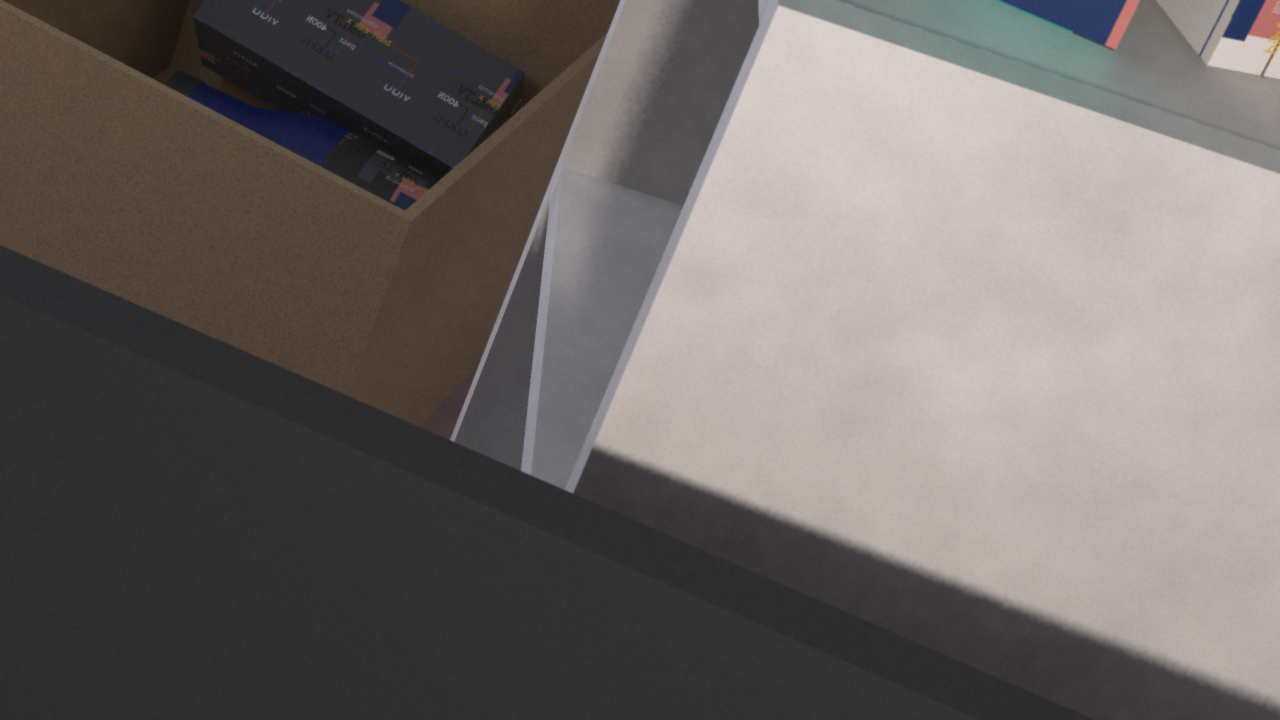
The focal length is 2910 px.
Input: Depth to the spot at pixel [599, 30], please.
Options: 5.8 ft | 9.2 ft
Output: 5.8 ft
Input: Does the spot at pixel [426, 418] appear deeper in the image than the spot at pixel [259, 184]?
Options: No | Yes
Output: Yes
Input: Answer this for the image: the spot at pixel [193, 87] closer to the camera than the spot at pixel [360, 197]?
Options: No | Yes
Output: No
